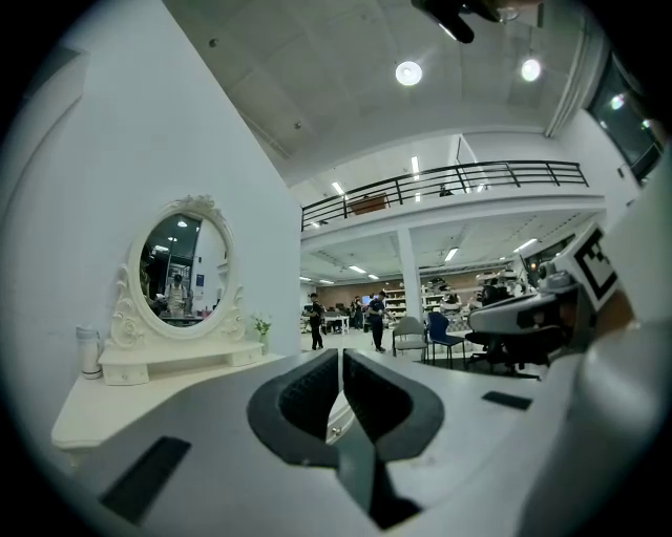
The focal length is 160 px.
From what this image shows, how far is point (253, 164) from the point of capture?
1.012 metres

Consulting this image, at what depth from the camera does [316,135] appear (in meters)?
4.046

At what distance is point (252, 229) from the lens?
0.985m

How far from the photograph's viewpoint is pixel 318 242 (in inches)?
147.07

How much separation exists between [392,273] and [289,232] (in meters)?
5.347

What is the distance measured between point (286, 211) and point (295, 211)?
16.0 cm

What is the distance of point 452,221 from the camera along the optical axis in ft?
8.004

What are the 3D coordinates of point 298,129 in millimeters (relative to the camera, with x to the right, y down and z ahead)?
(-1171, -4240, 3804)

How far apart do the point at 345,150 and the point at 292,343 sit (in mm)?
4899

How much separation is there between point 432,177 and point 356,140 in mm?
2339

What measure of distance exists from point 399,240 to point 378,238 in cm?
63.4

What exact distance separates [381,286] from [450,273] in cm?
264.1

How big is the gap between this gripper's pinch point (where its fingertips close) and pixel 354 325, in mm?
6393

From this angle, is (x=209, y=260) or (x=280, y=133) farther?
(x=280, y=133)

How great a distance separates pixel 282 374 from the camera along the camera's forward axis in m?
0.068

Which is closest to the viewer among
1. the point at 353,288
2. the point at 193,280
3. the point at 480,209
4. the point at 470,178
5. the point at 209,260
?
the point at 193,280

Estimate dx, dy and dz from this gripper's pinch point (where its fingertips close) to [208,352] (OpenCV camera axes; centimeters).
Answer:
(-56.7, 31.4, 41.4)

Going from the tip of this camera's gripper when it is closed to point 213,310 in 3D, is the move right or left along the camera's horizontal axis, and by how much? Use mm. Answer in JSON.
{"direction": "left", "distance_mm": 652}

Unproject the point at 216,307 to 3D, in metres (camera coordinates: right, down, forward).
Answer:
(-0.631, 0.206, 0.698)

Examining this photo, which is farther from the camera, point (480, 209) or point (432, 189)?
point (432, 189)

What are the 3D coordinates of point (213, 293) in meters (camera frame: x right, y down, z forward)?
(-0.657, 0.131, 0.710)

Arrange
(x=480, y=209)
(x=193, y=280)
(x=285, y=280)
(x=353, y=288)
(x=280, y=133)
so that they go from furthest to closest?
(x=353, y=288) > (x=280, y=133) > (x=480, y=209) > (x=285, y=280) > (x=193, y=280)

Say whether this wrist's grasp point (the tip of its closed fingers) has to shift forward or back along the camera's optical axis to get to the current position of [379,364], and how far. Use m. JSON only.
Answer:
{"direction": "back", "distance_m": 0.031}

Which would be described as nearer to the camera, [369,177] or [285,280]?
[285,280]

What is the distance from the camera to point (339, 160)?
13.338ft

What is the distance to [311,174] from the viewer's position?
4534 mm

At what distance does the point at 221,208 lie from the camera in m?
0.765
